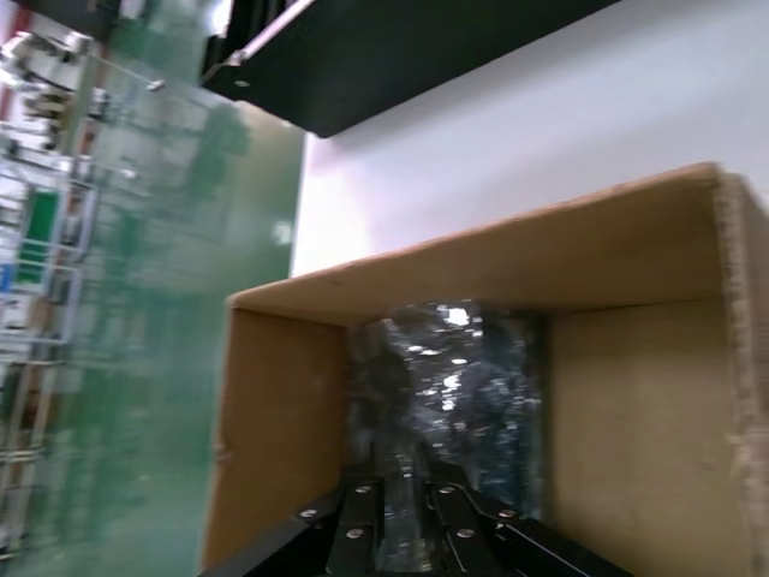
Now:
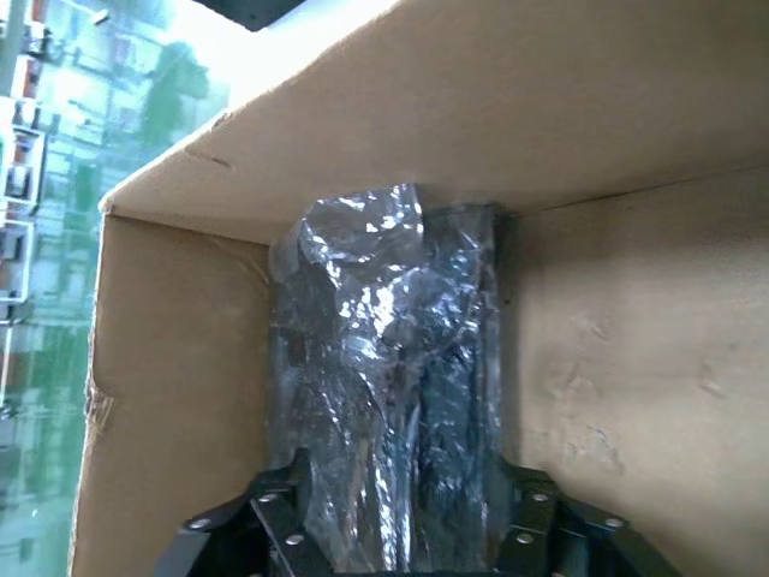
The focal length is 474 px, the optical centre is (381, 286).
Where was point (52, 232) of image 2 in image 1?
[95, 277]
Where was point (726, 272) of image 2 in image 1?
[713, 374]
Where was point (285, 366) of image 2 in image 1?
[360, 427]
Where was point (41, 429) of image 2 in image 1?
[69, 470]
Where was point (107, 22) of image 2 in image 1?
[161, 89]
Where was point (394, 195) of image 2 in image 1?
[461, 308]
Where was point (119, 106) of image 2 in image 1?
[166, 162]
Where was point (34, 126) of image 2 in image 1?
[88, 180]
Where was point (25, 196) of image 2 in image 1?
[76, 244]
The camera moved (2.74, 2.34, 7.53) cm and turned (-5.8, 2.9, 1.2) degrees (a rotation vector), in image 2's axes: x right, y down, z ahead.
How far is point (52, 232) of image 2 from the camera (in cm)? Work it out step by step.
In image 1: (95, 277)
Lens distortion: small
With the camera's turn undone = (95, 277) rotated by (5.8, -2.9, -1.2) degrees = (59, 234)
Disparity in x = 59 - 52 = 7 px, too small to triangulate
Depth ≈ 444.5 cm
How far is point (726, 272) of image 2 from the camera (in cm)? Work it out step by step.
In image 1: (713, 374)
Lens distortion: small
With the camera's turn undone = (713, 374) rotated by (5.8, -2.9, -1.2) degrees = (676, 317)
Disparity in x = 676 - 726 = -50 px
Pixels from centre = 676 - 381 = 295 px
Depth = (focal length · move right - pixels from centre · move ahead) / disparity = (474 · 2.74 - 295 · 7.53) / (-50) = (1298.76 - 2221.35) / (-50) = -922.59 / (-50) = 18.5 cm
